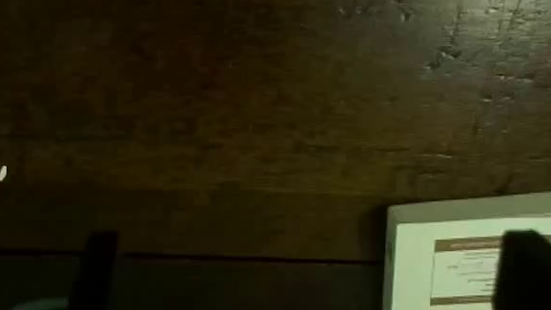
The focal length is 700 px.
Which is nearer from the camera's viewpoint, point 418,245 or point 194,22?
point 194,22

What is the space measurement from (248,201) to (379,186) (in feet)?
0.229

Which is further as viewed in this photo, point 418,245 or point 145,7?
point 418,245

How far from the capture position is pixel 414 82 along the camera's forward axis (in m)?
0.361

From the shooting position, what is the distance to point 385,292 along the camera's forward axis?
1.301 feet

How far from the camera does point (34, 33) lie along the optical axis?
0.331 meters

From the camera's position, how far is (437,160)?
378mm

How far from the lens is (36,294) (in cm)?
38.1

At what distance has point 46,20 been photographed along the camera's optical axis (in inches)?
12.95

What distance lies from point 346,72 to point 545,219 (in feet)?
0.415

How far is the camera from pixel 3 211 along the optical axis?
0.361 meters

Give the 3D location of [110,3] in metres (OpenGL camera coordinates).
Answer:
(-0.079, 0.073, -0.330)

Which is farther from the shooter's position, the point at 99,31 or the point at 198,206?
the point at 198,206

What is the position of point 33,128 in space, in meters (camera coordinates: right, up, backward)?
(-0.124, 0.014, -0.347)

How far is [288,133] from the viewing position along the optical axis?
0.364 metres

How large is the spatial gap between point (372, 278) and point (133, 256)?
0.134m

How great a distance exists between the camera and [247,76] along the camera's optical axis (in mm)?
350

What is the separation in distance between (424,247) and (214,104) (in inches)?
5.24

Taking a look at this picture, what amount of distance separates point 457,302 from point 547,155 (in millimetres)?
91

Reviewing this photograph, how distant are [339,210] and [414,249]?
0.141 ft

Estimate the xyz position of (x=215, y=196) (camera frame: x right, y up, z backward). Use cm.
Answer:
(-3.2, -2.2, -37.2)
